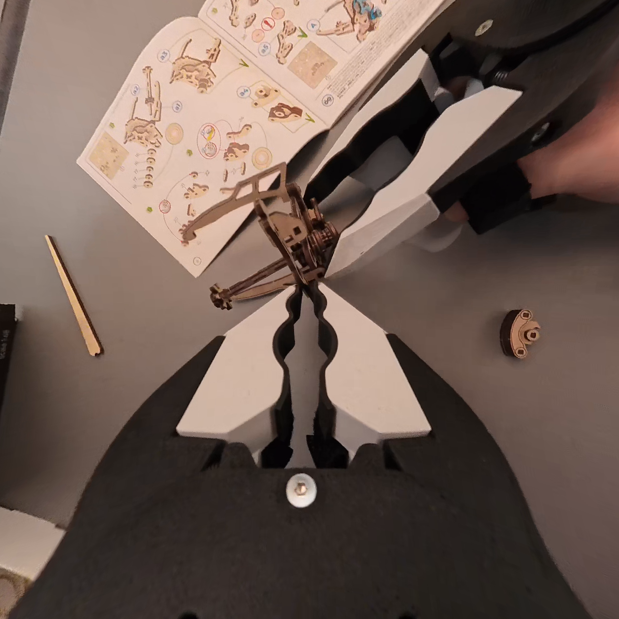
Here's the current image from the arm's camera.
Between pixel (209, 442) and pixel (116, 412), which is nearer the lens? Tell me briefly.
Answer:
Pixel (209, 442) is in front.
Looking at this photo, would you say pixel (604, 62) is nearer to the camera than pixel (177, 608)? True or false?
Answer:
false
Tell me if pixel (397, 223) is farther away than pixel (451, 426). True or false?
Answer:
true
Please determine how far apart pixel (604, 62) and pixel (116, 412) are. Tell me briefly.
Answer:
0.307 metres or so.
